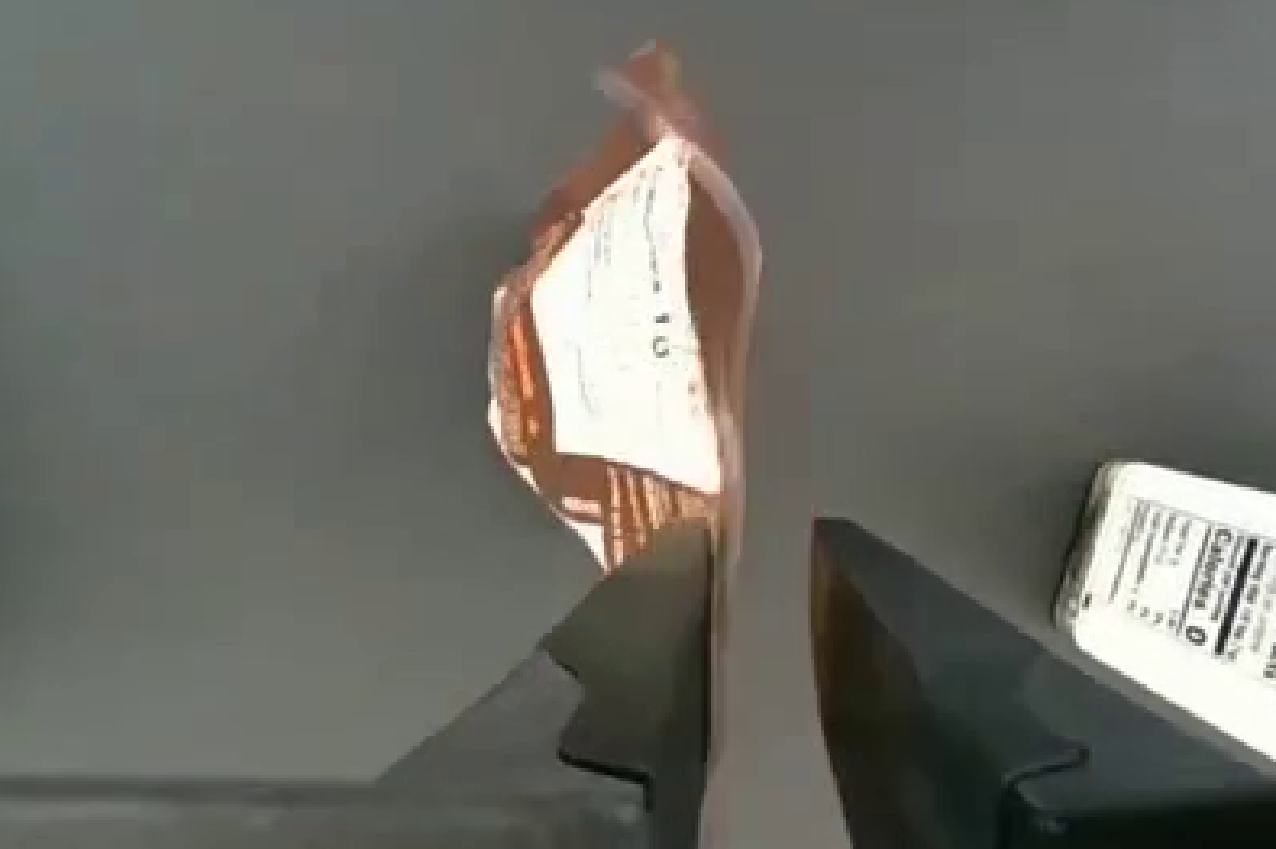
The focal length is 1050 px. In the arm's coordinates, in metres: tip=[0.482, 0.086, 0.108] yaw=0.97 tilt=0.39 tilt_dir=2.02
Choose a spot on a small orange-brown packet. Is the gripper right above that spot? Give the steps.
Small orange-brown packet: pixel (631, 321)
Spot straight below the gripper: (615, 486)
Offset right in the image: about -0.011 m
Offset up in the image: about 0.028 m
Image right, in the arm's axes = (cos(yaw), sin(yaw)) = (cos(0.97), sin(0.97)) = (0.565, 0.825)
Image up, in the arm's axes = (-sin(yaw), cos(yaw)) = (-0.825, 0.565)
Move = offset right * image right + offset up * image up = -0.011 * (0.565, 0.825) + 0.028 * (-0.825, 0.565) = (-0.029, 0.007) m
Goal = tip + move = (0.482, 0.086) + (-0.029, 0.007) = (0.453, 0.093) m
Length of the move = sqrt((-0.029)^2 + 0.007^2) = 0.030 m
Lined up (within 0.02 m)? 0.030 >= 0.02, so no
